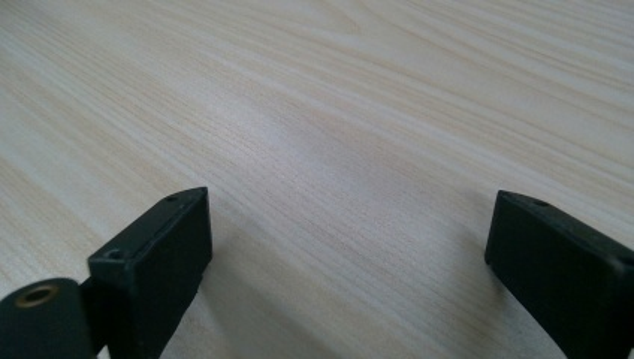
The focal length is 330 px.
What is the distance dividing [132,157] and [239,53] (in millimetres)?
64

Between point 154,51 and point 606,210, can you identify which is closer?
point 606,210

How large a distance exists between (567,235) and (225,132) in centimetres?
10.8

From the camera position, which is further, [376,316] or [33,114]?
[33,114]

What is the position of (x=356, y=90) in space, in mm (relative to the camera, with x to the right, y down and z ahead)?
(17, -37, 134)

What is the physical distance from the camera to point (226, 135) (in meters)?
0.124

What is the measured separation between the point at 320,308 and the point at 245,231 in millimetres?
34

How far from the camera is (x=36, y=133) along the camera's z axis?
0.408 feet

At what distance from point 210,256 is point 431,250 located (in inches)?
2.73

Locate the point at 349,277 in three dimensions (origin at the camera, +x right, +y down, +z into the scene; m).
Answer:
(0.010, 0.030, 0.099)

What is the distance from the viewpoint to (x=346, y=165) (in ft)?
0.386

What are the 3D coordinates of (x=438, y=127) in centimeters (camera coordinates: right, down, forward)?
(4.7, -2.0, 12.5)

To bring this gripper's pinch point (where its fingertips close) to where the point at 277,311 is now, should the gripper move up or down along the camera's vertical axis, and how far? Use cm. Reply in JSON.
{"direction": "down", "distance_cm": 3.2}

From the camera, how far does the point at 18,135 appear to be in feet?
0.407

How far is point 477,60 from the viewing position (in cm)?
14.2

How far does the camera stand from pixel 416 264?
0.101 meters

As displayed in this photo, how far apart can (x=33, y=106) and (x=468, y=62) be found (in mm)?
183

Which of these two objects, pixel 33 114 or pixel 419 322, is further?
pixel 33 114

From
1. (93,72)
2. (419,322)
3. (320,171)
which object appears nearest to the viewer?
(419,322)

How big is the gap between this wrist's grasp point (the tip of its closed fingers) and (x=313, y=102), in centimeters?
4.3

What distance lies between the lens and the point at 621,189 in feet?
0.369

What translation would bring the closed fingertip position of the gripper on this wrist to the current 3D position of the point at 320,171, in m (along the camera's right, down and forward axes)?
(-0.007, -0.009, 0.004)

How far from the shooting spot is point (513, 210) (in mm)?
77

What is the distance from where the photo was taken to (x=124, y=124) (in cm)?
12.6

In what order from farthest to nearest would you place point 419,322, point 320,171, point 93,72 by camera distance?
point 93,72
point 320,171
point 419,322

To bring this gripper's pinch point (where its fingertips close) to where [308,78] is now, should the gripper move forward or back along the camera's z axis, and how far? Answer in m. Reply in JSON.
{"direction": "forward", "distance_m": 0.025}

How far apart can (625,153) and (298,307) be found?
131mm
